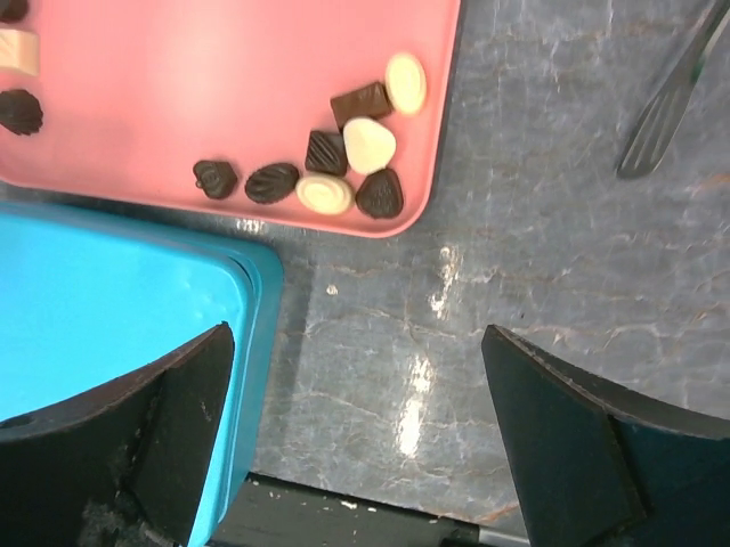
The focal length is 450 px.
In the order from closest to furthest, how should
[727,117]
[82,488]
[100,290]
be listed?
[82,488], [100,290], [727,117]

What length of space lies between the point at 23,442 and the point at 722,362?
37.8cm

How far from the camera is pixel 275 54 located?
0.285m

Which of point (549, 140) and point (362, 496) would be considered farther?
point (362, 496)

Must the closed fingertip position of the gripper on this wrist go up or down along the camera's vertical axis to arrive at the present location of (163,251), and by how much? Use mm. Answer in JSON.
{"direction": "up", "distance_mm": 33}

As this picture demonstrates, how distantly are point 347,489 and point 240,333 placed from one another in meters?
0.165

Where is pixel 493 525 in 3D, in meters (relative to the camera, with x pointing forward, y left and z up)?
(0.327, -0.097, -0.186)

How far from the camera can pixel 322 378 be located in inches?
12.54

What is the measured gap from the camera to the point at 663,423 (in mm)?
70

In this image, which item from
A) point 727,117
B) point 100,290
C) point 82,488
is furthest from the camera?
point 727,117

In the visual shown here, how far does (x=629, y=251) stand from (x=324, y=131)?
215 mm

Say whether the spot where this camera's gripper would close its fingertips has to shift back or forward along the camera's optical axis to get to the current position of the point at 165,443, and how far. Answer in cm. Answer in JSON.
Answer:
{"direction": "back", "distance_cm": 4.9}

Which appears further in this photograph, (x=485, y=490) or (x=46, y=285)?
(x=485, y=490)

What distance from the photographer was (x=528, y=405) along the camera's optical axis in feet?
0.362

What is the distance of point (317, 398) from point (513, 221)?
0.183 metres

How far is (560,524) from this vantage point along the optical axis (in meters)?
0.093

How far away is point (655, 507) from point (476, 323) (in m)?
0.244

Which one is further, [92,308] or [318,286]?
[318,286]

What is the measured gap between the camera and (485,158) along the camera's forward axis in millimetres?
289

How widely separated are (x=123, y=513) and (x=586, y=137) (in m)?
0.305

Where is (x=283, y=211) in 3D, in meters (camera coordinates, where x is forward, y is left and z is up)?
(0.298, 0.053, 0.042)

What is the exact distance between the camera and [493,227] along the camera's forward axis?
0.295 m

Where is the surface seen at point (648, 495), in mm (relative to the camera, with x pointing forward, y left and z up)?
(65, -42, -32)

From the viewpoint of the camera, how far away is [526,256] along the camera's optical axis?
0.974ft

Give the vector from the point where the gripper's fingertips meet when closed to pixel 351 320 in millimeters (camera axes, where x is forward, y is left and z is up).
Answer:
(162, 6, -11)

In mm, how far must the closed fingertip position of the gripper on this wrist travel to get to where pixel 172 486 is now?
69

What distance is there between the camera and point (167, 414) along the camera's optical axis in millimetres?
100
